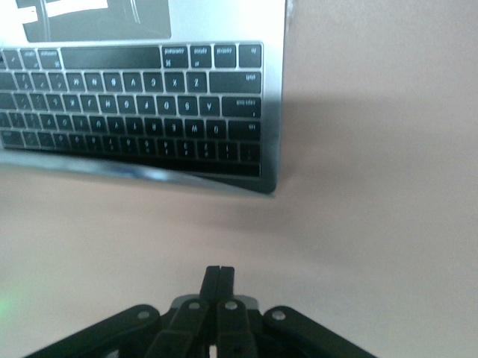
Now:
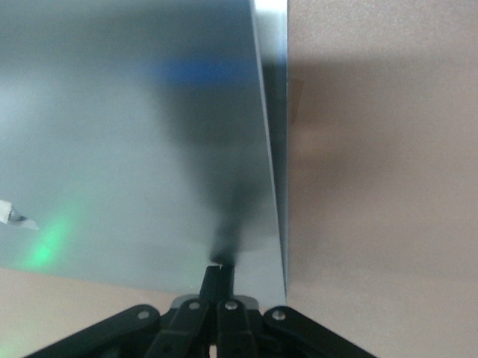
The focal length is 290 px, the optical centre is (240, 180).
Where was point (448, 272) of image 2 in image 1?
[402, 159]
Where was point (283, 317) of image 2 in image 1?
on the gripper
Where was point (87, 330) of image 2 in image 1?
on the gripper
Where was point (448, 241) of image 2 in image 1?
[402, 130]
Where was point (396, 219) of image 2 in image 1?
[363, 112]
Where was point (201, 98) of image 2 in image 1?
out of view
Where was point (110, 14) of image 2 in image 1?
out of view
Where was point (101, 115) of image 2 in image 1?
out of view
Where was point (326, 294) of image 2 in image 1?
[309, 186]
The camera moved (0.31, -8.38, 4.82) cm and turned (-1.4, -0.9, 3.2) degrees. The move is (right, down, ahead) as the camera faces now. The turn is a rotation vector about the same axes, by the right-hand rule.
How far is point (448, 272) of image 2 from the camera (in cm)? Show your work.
Same point in image 1: (402, 159)
Lens distortion: small
Corrected for the turn = (402, 159) rotated by (1.4, 0.9, -3.2) degrees = (407, 142)
Parallax in y = 142 − 272 = -130 px
Pixels from centre = 142 − 180 = -38 px
Depth = (focal length × move down − pixels from centre × move ahead) / parallax = (290 × (-8.38) − (-38) × 4.82) / (-130) = (-2430.2 − (-183.16)) / (-130) = -2247.04 / (-130) = 17.3 cm
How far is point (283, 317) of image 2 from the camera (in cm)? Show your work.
Same point in image 1: it moves with the camera, so can't triangulate
Estimated depth ≈ 10.7 cm
